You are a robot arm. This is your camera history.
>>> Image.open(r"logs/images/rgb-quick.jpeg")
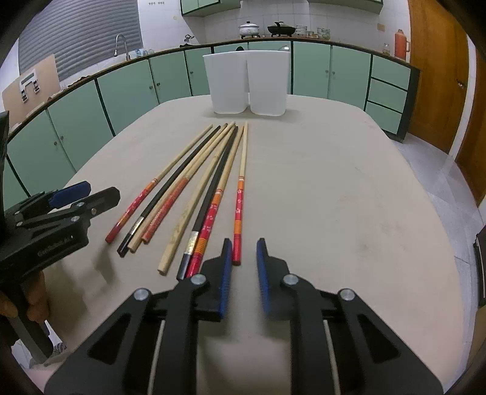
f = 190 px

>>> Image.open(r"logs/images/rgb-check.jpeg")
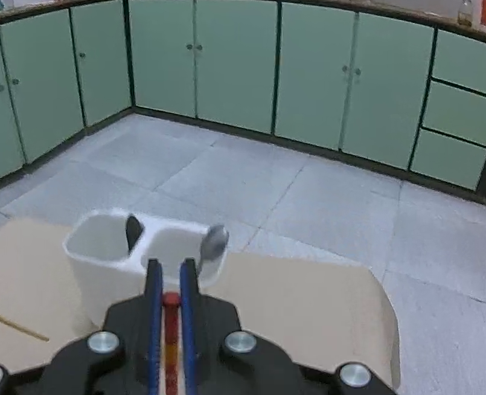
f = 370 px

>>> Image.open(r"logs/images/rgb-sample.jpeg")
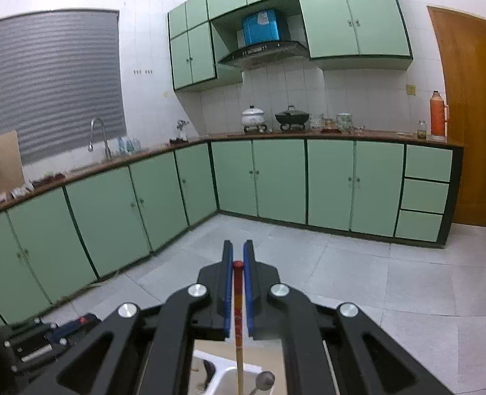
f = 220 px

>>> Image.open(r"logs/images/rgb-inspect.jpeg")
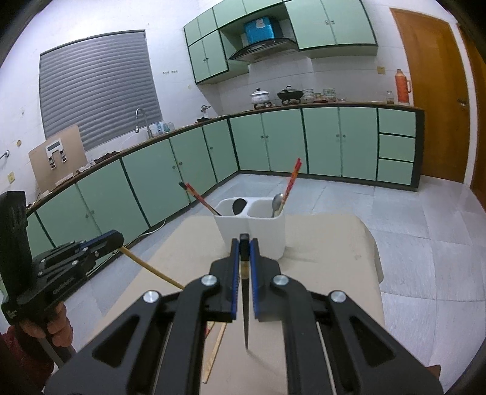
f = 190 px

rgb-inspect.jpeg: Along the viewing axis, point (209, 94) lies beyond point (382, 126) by 51.9 inches.
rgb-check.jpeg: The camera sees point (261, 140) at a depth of 79.7 inches.
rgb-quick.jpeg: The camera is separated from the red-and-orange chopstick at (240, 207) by 6.3 inches.
